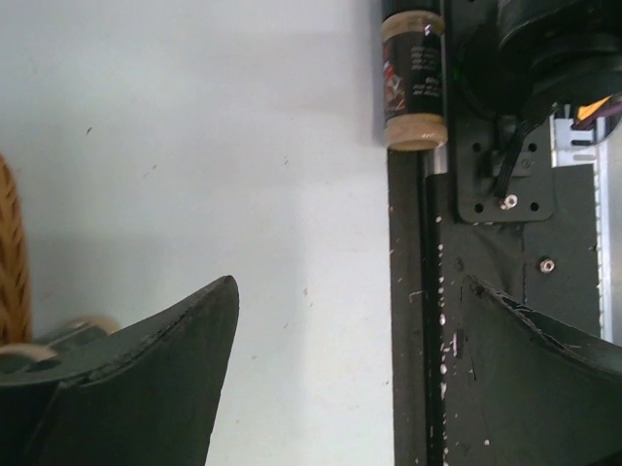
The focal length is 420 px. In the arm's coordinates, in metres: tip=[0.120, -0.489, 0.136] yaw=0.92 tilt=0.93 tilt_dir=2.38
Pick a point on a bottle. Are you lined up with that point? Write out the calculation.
Bottle: at (412, 24)
Going straight down, the gripper lands at: (323, 269)
Error right in the picture ≈ 0.052 m
Error up in the picture ≈ 0.148 m
Picture right, in the arm's axes = (cos(yaw), sin(yaw)) = (cos(0.92), sin(0.92)) = (0.606, 0.796)
Picture up, in the arm's axes = (-sin(yaw), cos(yaw)) = (-0.796, 0.606)
Move = error right × picture right + error up × picture up = 0.052 × (0.606, 0.796) + 0.148 × (-0.796, 0.606) = (-0.086, 0.131) m
Goal = tip + move = (0.120, -0.489) + (-0.086, 0.131) = (0.034, -0.358) m
Length of the move = √((-0.086)² + 0.131²) = 0.157 m
Lined up (within 0.02 m)? 0.157 ≥ 0.02, so no
